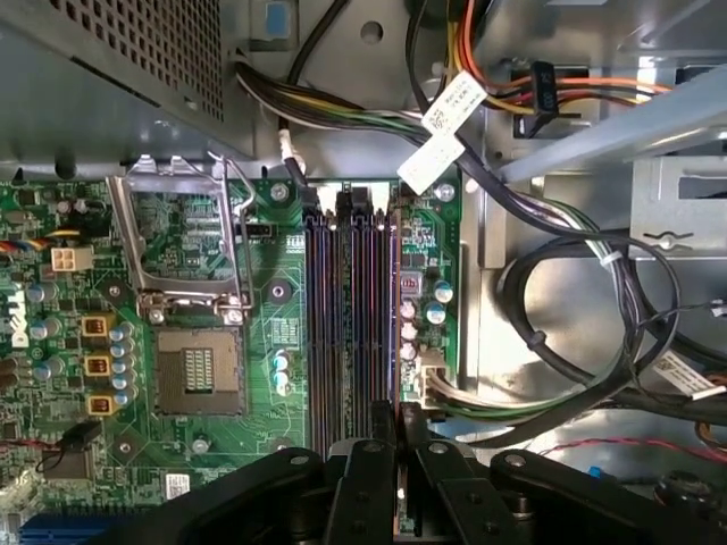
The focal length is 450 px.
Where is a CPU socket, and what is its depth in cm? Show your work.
Pixel: (199, 370)
Endpoints: (155, 372), (243, 372)
Apparent size = 243 - 155 = 88 px
True size ≈ 4.1 cm
Distance from the camera = focal length * true size / apparent size = 450 * 4.1 / 88 = 21.0 cm
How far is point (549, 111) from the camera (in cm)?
16.6
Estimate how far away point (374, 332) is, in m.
0.199
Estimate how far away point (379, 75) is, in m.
0.200
